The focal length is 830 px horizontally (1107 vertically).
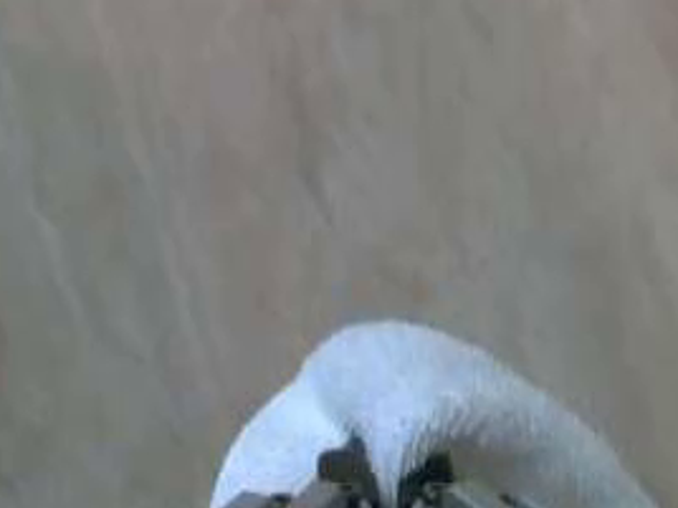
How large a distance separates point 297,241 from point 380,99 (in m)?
0.054

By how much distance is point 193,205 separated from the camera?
1.079 feet

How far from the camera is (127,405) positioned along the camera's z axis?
0.343 meters

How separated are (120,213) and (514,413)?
19.4 centimetres

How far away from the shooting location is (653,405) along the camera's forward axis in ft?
1.094

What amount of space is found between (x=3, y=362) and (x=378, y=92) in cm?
17.7

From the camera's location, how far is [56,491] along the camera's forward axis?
1.151 ft

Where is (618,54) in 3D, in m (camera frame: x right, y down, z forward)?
(0.109, -0.058, 0.314)

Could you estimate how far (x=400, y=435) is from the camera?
18.0cm

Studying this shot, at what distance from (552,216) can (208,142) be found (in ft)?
0.454

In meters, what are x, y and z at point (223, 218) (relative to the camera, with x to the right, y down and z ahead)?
(-0.046, -0.011, 0.329)

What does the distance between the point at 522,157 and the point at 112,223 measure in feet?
0.542

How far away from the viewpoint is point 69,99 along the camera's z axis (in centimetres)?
32.3

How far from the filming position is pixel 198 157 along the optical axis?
325 mm

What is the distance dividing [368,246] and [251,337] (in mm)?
55

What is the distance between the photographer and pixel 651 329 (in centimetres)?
32.9

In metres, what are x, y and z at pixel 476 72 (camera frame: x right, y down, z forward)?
(0.054, -0.053, 0.317)

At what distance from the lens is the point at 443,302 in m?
0.331
